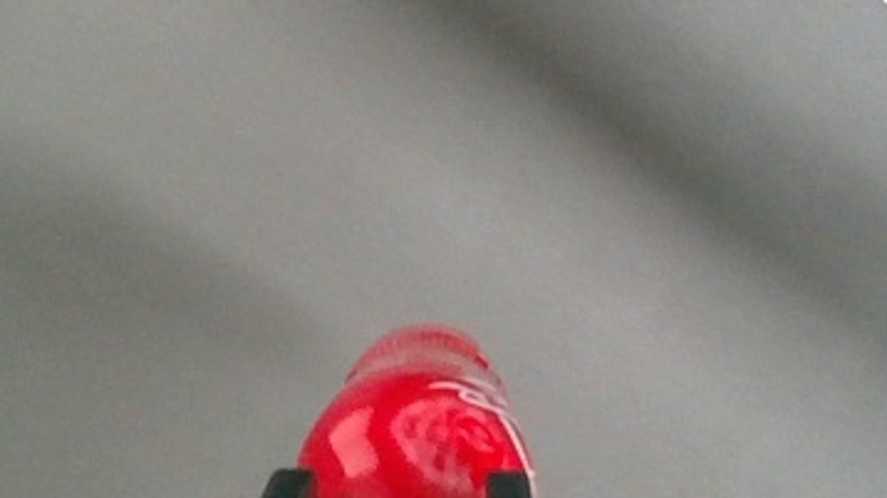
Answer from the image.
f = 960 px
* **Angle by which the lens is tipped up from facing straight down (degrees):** 5°
